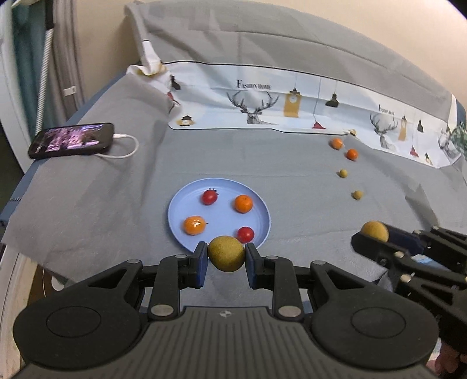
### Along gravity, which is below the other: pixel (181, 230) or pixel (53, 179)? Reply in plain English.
Pixel (181, 230) is lower.

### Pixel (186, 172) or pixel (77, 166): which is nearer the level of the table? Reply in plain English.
It's pixel (186, 172).

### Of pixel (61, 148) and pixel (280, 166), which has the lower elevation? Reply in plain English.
Pixel (280, 166) is lower.

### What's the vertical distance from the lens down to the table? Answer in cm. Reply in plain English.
It's 37.1 cm up.

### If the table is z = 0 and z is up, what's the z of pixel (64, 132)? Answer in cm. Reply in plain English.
Its height is 19.1 cm.

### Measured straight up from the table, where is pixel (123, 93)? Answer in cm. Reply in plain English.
Its height is 18.4 cm.

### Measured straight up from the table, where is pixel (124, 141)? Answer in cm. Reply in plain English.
It's 15.5 cm up.

